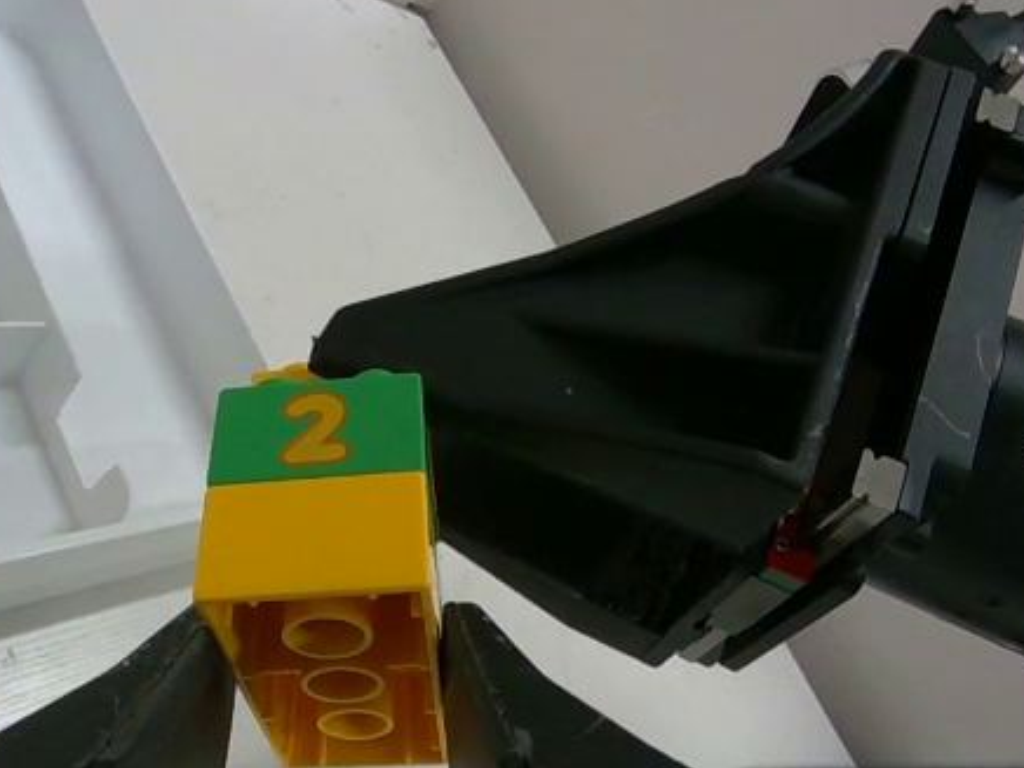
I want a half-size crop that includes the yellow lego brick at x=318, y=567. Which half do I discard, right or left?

right

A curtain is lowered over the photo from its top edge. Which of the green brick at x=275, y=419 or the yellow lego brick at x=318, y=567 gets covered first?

the green brick

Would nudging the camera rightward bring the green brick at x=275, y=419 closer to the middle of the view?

no

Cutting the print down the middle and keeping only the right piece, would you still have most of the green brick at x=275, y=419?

no

